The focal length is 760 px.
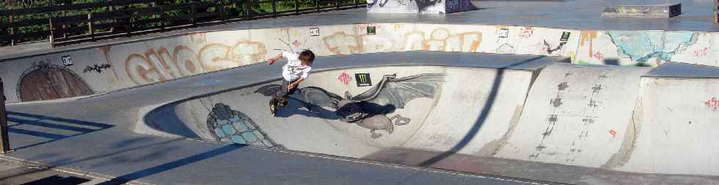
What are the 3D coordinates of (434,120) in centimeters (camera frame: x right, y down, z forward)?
(149, 54, 1513)

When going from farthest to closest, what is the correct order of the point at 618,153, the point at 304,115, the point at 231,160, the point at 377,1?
the point at 377,1
the point at 304,115
the point at 618,153
the point at 231,160

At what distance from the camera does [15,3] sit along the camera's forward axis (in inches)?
1268

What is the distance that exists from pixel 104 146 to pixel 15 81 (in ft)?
28.9

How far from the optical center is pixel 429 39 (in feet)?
70.2

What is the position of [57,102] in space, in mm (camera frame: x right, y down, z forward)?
(-5610, 184, 14203)

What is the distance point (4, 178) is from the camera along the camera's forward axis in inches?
336

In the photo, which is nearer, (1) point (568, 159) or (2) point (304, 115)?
(1) point (568, 159)

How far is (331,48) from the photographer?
2183cm

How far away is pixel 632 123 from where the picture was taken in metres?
12.8

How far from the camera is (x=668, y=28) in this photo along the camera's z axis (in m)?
18.4

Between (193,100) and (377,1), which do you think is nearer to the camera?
(193,100)

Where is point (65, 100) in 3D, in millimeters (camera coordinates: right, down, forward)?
(-5601, 147, 14570)

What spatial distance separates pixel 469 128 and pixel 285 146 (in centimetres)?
346

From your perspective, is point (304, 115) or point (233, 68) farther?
point (233, 68)

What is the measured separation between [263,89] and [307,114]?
1.22m

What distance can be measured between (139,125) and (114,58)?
9097mm

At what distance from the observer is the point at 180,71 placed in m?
20.5

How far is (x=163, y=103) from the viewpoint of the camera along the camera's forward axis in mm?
13625

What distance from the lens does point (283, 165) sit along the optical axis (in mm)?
8570

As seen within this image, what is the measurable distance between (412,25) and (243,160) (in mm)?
13631

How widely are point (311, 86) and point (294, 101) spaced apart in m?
1.25

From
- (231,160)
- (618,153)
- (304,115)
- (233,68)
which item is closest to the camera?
(231,160)
